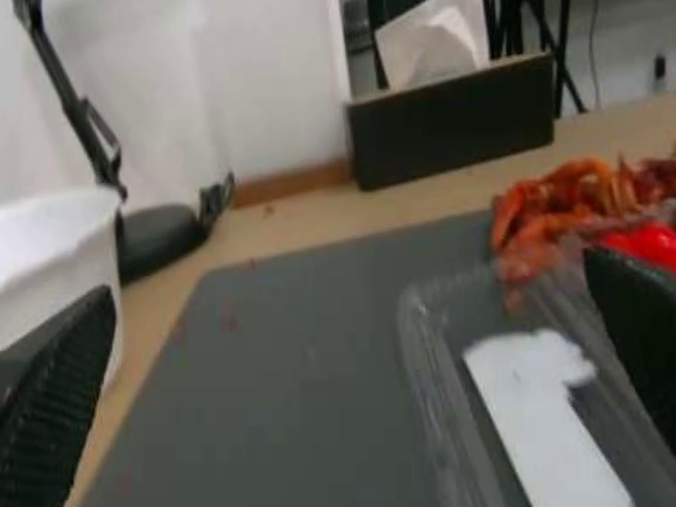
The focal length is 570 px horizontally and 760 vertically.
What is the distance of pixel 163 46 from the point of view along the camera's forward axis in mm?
729

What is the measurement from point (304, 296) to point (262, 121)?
1.023 ft

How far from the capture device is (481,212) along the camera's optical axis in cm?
52.2

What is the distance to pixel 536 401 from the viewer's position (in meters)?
0.282

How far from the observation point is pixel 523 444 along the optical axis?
0.858 ft

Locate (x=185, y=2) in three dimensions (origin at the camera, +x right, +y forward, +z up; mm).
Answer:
(-197, 715, 243)

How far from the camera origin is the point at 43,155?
762 millimetres

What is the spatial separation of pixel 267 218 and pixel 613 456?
1.543 ft

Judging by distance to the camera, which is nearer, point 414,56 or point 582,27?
point 414,56

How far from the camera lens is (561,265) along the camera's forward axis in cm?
36.5

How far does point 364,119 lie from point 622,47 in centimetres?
254.8

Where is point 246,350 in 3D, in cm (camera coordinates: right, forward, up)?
(-6.5, 39.9, -5.1)

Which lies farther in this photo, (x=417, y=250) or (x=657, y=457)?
(x=417, y=250)

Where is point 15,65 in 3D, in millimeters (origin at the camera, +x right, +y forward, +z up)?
(-437, 732, 191)

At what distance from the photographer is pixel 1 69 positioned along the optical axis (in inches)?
28.84

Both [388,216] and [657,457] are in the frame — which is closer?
[657,457]

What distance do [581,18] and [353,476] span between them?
2.799m

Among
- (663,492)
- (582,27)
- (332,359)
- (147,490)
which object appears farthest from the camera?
(582,27)

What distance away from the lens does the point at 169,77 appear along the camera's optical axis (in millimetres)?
739

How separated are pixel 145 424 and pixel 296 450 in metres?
0.110

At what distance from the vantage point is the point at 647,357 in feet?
0.333

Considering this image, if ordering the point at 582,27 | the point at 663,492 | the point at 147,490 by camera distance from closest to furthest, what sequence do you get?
1. the point at 663,492
2. the point at 147,490
3. the point at 582,27

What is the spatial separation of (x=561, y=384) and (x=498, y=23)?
2.055m
